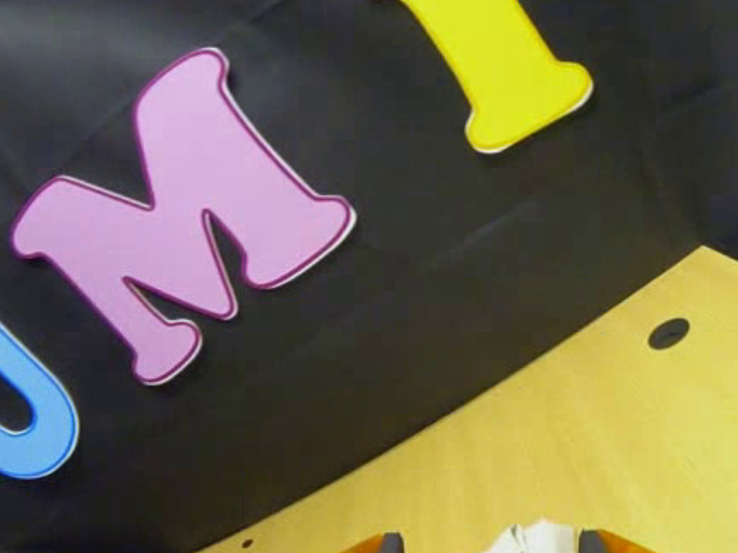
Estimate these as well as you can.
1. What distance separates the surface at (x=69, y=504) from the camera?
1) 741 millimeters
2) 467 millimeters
1
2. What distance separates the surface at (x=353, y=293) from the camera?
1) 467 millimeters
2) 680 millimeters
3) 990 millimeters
2
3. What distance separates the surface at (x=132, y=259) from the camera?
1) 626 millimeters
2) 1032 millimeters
1
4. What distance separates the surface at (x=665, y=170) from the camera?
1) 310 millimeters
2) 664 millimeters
2
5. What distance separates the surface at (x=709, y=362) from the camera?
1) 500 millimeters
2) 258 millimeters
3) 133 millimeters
1
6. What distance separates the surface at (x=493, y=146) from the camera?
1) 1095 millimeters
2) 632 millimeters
2
